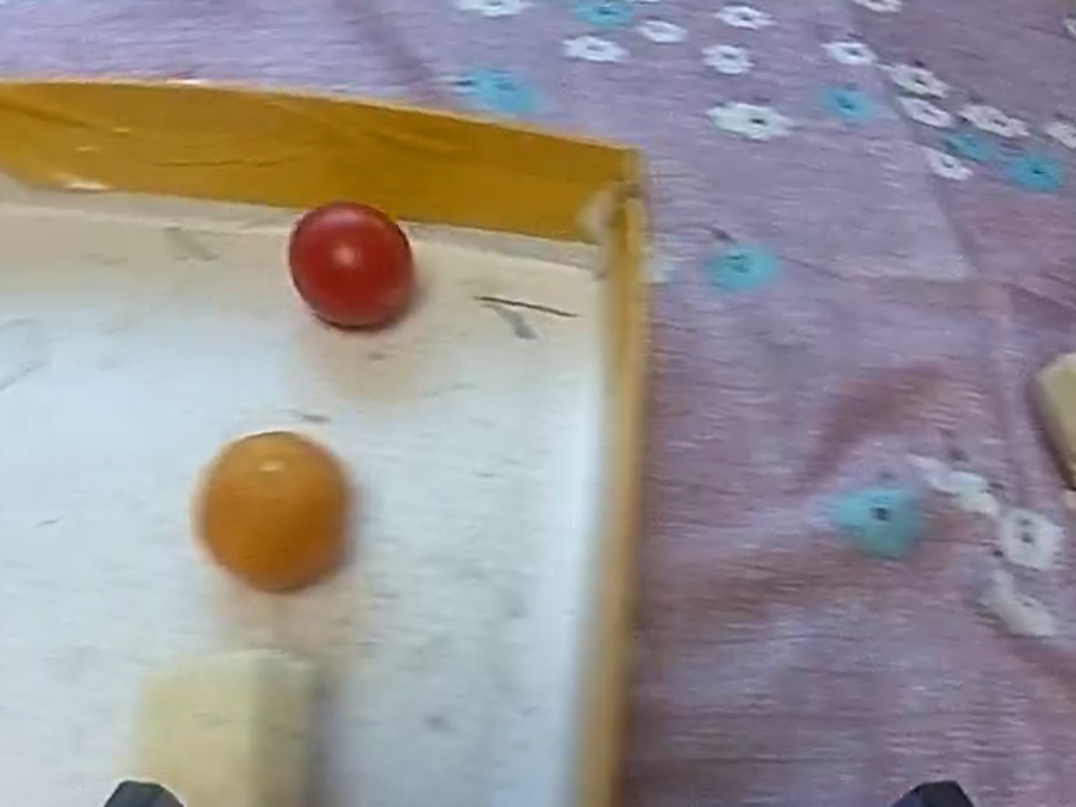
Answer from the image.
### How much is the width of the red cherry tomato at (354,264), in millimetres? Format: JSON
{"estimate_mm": 31}

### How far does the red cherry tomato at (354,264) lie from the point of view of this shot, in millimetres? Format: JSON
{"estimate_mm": 245}

